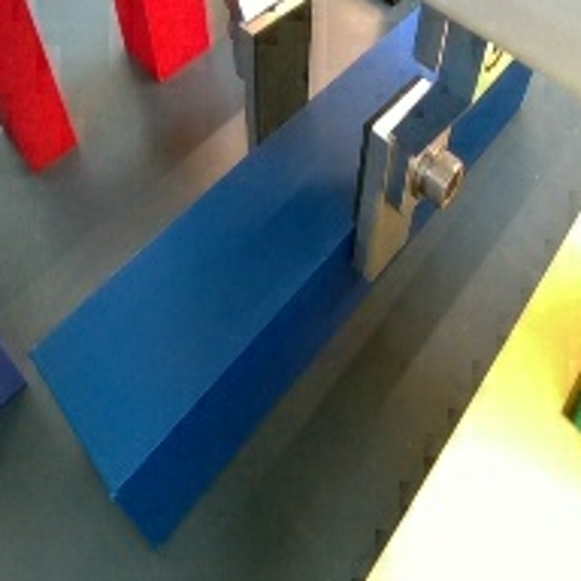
The camera sees point (349, 494) at a depth of 13.6 cm.
The scene depth at point (43, 7) is 24.5 cm.
The real-world distance between point (376, 509) and point (349, 494) is approximately 0.8 cm.
Point (204, 131) has a depth from the camera of 20.3 cm.
Seen from the camera, of point (343, 143) and point (119, 180) the further one is point (119, 180).
The camera's distance to point (376, 509) comes out to 13.4 cm.
The distance from the camera to point (149, 80) is 21.9 cm.
Point (43, 7) and point (119, 180) are 11.1 cm apart.
